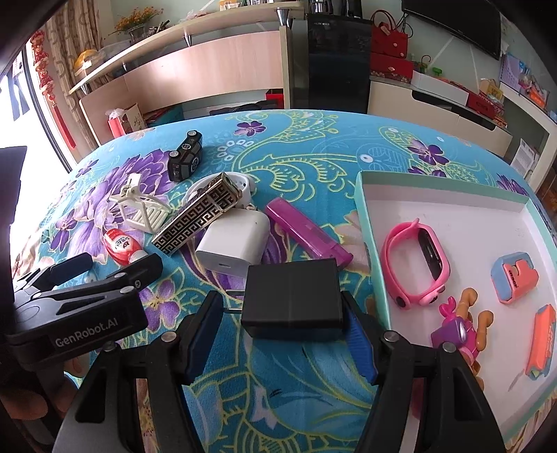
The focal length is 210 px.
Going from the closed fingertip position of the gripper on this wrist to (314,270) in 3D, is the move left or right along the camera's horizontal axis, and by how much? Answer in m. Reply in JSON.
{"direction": "right", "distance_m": 0.019}

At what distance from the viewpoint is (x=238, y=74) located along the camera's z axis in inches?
39.84

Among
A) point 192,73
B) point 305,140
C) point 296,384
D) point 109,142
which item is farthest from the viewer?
point 192,73

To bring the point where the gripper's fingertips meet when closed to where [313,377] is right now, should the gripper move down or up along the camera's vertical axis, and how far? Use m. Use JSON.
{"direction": "down", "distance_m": 0.042}

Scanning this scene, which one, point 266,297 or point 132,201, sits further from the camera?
point 132,201

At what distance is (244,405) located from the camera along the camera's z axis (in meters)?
0.09

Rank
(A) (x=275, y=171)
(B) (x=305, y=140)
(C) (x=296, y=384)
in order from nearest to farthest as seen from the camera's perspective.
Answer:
(C) (x=296, y=384) → (A) (x=275, y=171) → (B) (x=305, y=140)

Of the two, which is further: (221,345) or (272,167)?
(272,167)

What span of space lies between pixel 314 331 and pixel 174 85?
1.62 metres

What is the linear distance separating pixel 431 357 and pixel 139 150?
1.401ft

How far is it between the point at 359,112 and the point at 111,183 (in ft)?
3.95

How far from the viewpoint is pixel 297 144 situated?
233 mm

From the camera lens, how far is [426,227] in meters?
0.13

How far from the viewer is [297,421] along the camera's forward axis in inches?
3.37

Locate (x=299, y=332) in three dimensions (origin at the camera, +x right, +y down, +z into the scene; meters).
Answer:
(0.011, 0.047, 0.101)

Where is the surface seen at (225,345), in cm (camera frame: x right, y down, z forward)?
(-3.2, 6.6, 11.8)

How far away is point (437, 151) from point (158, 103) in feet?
5.53

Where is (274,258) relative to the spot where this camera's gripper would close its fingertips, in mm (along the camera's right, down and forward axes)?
(-3, -23, 27)

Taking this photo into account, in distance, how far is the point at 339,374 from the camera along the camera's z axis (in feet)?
0.33

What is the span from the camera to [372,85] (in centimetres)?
85.0

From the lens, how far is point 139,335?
0.387ft

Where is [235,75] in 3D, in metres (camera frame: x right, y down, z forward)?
(-0.259, -1.012, 1.016)

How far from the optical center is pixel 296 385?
10.0 centimetres

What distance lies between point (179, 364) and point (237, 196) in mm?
110

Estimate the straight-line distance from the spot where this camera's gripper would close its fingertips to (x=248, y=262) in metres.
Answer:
0.03

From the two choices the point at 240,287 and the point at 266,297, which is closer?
the point at 266,297

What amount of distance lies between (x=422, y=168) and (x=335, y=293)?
0.21 meters
